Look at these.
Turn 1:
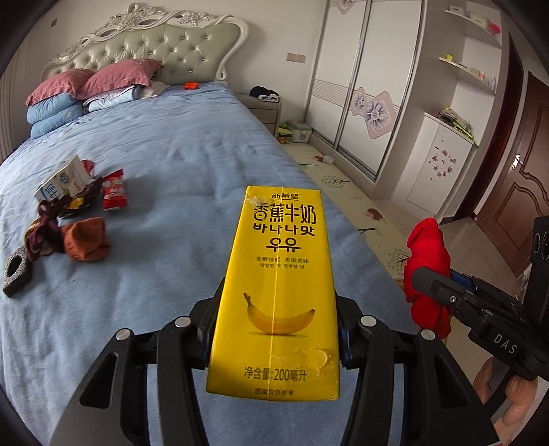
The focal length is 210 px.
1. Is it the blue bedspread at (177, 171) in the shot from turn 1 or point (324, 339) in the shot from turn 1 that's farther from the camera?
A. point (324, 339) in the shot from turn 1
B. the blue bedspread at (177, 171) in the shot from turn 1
B. the blue bedspread at (177, 171) in the shot from turn 1
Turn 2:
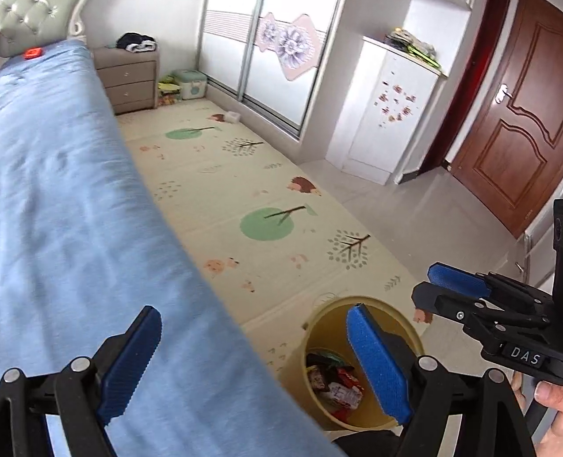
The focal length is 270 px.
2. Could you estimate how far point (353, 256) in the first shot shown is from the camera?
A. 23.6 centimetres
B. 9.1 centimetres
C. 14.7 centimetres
A. 23.6 centimetres
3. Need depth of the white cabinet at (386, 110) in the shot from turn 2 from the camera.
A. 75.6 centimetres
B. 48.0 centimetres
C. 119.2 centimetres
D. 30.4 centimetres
C. 119.2 centimetres
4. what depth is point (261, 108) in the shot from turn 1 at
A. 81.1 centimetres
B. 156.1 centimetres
B. 156.1 centimetres
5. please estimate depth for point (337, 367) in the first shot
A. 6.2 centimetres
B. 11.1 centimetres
A. 6.2 centimetres
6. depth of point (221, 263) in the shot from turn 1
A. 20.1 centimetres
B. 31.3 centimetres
A. 20.1 centimetres
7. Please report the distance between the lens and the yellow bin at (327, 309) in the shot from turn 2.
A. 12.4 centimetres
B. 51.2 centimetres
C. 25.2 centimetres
B. 51.2 centimetres
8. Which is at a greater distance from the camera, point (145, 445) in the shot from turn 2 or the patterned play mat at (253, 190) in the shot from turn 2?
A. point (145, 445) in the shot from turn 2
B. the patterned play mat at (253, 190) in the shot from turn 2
B. the patterned play mat at (253, 190) in the shot from turn 2
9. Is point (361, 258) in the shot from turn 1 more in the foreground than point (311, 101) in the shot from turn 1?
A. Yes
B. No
A. Yes
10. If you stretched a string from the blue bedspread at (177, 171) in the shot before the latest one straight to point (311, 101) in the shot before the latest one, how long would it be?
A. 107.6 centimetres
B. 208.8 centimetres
B. 208.8 centimetres
